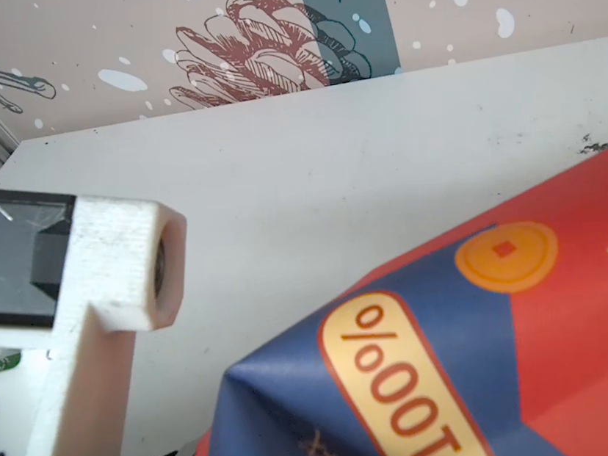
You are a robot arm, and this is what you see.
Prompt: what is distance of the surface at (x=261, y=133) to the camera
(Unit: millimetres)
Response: Roughly 567 mm.

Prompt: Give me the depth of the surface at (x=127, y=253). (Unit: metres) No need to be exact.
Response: Roughly 0.13 m.

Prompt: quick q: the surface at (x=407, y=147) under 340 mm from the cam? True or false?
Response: False.

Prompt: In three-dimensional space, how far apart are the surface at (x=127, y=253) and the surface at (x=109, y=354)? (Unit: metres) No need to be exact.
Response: Roughly 0.03 m.

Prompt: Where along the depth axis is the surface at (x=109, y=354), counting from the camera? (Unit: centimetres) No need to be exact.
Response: Roughly 13 cm.

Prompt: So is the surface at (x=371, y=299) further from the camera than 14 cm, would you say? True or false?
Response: False.

